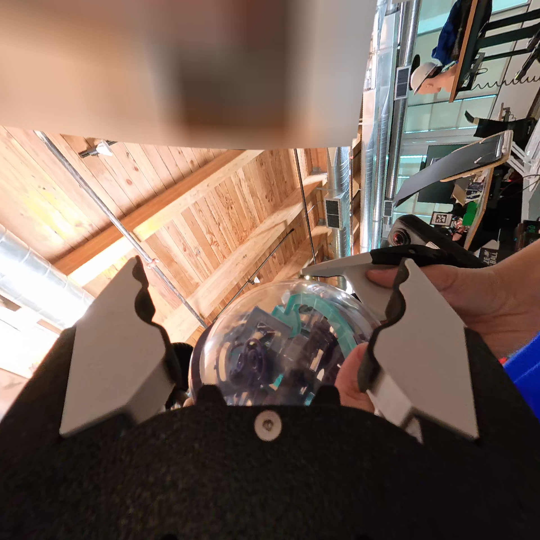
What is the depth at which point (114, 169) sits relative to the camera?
2.061 m

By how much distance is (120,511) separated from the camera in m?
0.039

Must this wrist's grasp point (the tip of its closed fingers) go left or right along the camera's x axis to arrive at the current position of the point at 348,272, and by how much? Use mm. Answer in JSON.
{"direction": "right", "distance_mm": 72}

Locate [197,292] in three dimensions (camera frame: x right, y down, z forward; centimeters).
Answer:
(-99.2, 31.1, 307.8)

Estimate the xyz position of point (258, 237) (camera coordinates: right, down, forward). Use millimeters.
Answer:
(-190, -520, 3598)

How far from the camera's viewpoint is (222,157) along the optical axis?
2.769 metres

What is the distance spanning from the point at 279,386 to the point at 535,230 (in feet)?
3.426

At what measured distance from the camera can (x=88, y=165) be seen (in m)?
1.908

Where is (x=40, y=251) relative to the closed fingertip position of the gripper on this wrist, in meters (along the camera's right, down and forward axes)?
(-1.839, -0.138, 1.666)

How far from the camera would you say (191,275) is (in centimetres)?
302.1

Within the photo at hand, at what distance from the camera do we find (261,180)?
359.5 centimetres

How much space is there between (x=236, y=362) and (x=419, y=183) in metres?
1.462

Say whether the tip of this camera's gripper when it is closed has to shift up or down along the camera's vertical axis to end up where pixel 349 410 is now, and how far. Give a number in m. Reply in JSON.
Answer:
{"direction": "down", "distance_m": 0.047}

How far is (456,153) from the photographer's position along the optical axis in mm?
1196

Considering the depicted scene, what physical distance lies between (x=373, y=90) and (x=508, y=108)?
2399mm

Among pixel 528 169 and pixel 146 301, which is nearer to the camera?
pixel 146 301

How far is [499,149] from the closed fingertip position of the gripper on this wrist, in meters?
1.360

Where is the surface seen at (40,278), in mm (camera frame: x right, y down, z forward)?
(-1273, 44, 1255)

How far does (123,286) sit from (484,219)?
3999mm

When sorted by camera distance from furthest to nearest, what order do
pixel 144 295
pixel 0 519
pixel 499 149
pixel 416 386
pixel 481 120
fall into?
pixel 481 120 > pixel 499 149 > pixel 144 295 > pixel 416 386 > pixel 0 519

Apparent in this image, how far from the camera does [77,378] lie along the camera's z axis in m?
0.063

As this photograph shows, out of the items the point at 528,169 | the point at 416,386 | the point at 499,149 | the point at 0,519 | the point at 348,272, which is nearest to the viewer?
the point at 0,519

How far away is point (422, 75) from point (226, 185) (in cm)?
235.6

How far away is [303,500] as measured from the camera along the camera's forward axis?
0.040 meters

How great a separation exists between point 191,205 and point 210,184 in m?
0.457

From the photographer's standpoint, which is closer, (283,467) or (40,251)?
(283,467)

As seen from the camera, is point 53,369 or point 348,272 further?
point 348,272
